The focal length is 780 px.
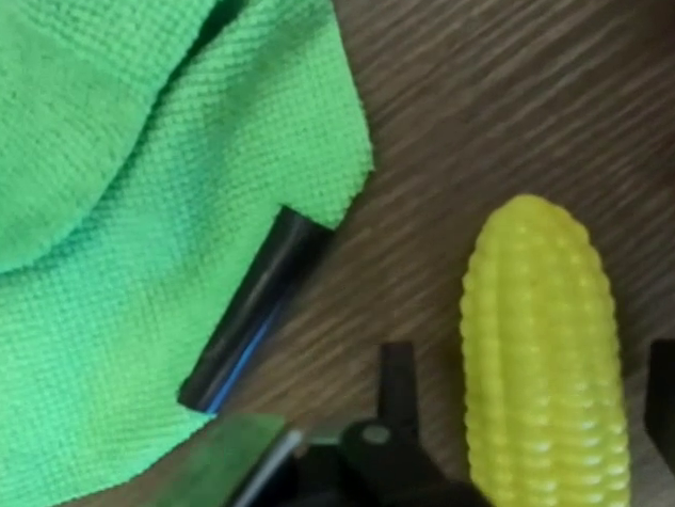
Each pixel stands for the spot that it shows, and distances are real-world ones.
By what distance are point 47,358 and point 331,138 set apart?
78mm

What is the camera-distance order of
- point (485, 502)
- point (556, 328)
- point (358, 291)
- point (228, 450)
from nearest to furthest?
point (485, 502) < point (228, 450) < point (556, 328) < point (358, 291)

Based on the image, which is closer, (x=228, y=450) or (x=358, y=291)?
(x=228, y=450)

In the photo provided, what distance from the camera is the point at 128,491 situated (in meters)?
0.19

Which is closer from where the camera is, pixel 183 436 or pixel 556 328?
pixel 556 328

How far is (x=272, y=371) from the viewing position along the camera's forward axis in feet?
0.60

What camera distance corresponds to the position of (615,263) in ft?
0.56

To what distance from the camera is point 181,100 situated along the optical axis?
0.16 meters

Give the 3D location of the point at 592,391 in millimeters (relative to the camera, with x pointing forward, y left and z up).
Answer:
(157, -53, -28)

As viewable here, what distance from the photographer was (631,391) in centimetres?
17.8

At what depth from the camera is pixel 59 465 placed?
0.600ft

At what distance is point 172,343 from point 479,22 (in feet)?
0.32

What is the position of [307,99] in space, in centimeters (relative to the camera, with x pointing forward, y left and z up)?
(17.0, 0.6, 3.3)

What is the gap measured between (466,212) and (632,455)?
0.07m

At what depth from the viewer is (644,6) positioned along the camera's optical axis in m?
0.16

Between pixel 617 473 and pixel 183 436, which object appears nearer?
pixel 617 473

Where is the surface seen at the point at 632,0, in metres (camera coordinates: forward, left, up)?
(0.162, -0.062, 0.053)

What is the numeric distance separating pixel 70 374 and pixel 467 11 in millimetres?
116

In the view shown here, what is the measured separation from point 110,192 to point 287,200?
0.119 ft

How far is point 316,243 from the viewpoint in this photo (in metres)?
0.17

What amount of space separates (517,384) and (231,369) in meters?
0.06

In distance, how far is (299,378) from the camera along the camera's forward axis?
0.18 meters

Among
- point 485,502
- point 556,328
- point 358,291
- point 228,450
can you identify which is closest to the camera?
point 485,502
